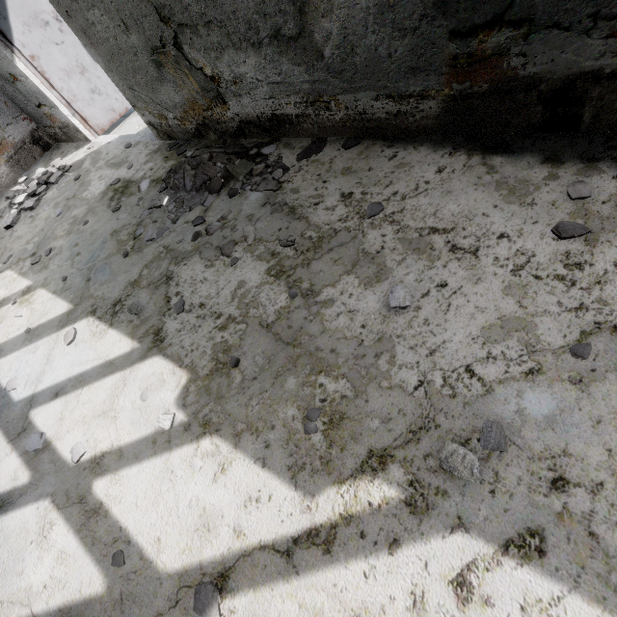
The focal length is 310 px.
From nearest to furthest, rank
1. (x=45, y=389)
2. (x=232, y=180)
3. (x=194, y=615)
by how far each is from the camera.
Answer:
(x=194, y=615) < (x=45, y=389) < (x=232, y=180)

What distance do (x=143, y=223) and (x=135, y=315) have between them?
5.08 ft

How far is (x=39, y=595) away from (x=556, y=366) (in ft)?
12.0

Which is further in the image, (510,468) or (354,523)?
(354,523)

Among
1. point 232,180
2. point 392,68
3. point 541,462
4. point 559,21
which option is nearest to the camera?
point 541,462

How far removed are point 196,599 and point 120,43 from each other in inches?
222

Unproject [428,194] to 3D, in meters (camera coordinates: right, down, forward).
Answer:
(1.04, -0.99, 2.66)

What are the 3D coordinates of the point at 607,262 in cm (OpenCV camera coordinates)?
(185, -28, 191)

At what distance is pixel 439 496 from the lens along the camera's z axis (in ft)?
5.35

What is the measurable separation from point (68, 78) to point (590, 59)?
7.91m

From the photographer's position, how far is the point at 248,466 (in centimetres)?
205

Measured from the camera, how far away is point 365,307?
2334 millimetres

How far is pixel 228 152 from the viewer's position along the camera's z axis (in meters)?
3.88

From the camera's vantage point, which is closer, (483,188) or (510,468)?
(510,468)

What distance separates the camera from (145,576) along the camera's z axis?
194 centimetres

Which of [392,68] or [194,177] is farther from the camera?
[194,177]

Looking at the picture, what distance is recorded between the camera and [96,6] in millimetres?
3529

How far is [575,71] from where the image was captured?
2158 millimetres

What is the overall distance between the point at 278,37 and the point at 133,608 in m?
4.55

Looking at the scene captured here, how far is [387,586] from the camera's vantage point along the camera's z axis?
5.01 ft

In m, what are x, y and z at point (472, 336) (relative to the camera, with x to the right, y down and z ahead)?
(1.05, 0.18, 1.96)

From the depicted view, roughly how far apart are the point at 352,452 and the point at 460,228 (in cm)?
183

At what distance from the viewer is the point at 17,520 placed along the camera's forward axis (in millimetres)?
2469
